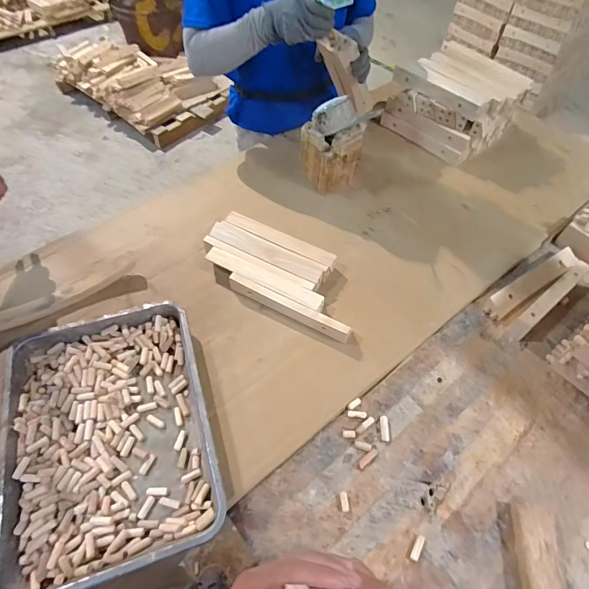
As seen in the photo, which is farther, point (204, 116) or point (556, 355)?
point (204, 116)

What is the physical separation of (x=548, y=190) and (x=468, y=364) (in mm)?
569

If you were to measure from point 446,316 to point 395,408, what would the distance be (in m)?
0.223

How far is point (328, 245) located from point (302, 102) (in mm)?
466

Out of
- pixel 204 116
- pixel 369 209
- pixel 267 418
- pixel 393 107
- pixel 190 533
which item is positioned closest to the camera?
pixel 190 533

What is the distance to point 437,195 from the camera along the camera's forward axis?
0.974 metres

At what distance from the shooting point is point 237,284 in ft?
2.561

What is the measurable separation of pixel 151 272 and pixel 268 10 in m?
0.557

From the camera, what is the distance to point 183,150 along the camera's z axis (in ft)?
7.740

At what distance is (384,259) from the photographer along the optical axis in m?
0.850

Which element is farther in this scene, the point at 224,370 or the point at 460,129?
the point at 460,129

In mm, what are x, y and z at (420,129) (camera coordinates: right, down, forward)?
(335, -440, 1053)

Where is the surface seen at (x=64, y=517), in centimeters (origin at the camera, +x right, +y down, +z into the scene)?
(-32.0, 31.0, 55.1)

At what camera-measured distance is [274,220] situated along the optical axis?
0.892 metres

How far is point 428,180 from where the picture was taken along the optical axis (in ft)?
3.286

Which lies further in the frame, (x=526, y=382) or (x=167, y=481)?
(x=526, y=382)

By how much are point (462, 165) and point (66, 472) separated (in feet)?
3.552

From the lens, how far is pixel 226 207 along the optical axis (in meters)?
0.906

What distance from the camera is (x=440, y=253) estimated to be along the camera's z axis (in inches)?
33.90

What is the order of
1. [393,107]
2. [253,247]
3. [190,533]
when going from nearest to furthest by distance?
[190,533] < [253,247] < [393,107]

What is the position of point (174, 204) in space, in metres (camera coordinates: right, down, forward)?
(-0.275, -0.205, 0.906)

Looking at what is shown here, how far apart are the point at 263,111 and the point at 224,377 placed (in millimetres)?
747

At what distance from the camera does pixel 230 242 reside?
0.802 metres
